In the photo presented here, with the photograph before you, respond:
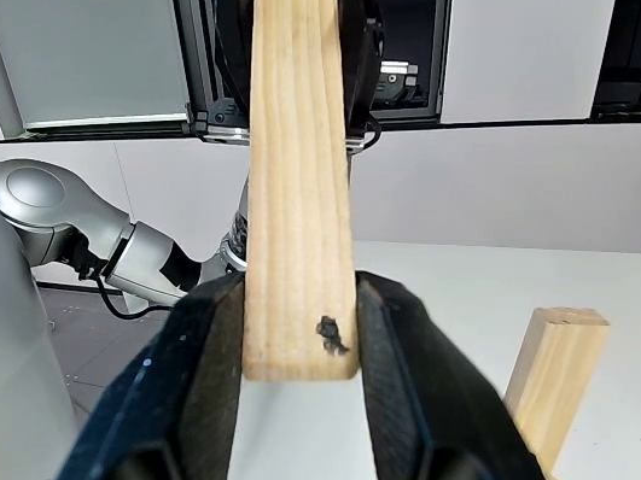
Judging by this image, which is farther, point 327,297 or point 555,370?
point 555,370

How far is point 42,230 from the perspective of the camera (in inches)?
12.19

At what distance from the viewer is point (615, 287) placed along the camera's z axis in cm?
66.9

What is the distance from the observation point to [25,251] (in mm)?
308

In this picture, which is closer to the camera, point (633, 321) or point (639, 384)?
point (639, 384)

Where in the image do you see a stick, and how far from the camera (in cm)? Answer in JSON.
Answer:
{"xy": [296, 130], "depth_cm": 11.6}

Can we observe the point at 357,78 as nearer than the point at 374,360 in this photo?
No

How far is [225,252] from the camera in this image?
36.6 centimetres

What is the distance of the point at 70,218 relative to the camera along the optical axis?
32.3 cm

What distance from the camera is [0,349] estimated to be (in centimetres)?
25.1

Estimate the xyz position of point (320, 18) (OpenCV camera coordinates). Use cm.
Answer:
(0.0, -7.9, 13.6)

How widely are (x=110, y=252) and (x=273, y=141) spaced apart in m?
0.30

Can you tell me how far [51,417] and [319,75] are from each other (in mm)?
339

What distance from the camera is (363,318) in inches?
3.47

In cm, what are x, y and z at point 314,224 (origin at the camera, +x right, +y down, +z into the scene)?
(-0.2, -0.4, 10.3)

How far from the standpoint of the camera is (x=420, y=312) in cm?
7.3

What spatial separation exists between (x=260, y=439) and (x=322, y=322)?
1.265 ft

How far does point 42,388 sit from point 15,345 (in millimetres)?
46
